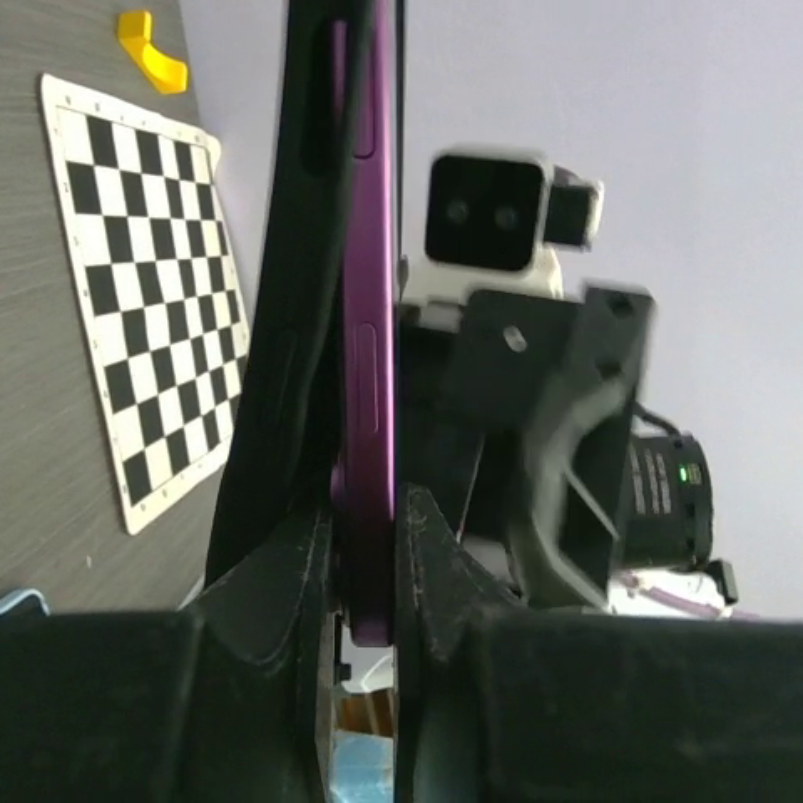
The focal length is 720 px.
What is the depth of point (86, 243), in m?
0.53
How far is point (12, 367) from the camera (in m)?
0.44
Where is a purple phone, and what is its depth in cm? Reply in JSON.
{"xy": [363, 484], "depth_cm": 11.9}
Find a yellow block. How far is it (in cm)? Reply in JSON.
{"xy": [166, 71], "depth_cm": 64.3}
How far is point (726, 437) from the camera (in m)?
0.80
